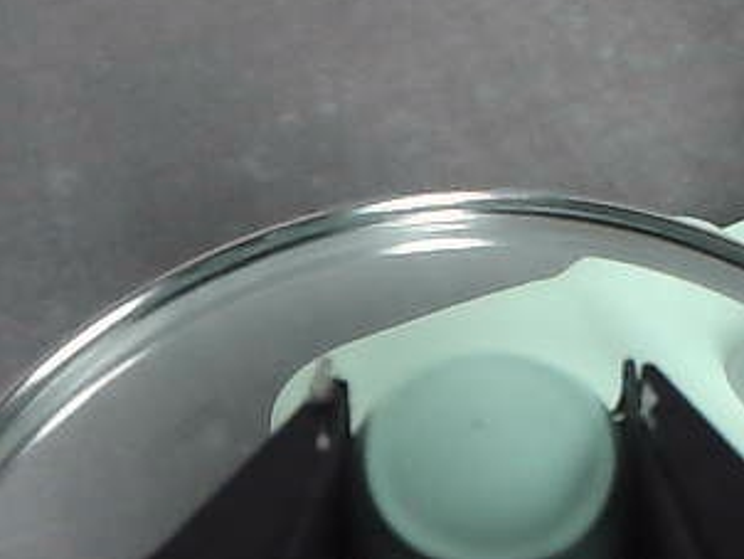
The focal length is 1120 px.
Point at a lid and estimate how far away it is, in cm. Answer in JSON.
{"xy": [555, 284], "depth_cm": 18.5}
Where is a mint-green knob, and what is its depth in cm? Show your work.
Location: (489, 542)
Edges: (358, 501), (614, 501)
Apparent size = 614 - 358 = 256 px
Real size: about 2.5 cm
Distance = focal length * real size / apparent size = 1120 * 2.5 / 256 = 10.9 cm
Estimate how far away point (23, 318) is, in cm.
44.6
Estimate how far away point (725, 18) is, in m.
0.563
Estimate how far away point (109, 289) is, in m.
0.456
